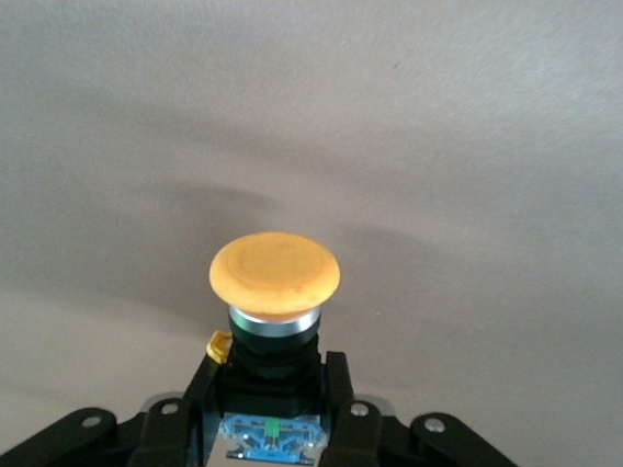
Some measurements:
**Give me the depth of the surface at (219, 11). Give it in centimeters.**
16.2 centimeters.

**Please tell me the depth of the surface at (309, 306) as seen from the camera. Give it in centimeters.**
12.0 centimeters.

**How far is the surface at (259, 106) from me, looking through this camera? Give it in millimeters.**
175 millimeters.

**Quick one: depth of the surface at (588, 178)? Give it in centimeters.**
18.0 centimeters.

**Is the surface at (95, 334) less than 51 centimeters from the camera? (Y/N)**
Y.

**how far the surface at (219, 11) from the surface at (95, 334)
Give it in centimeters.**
17.1 centimeters.

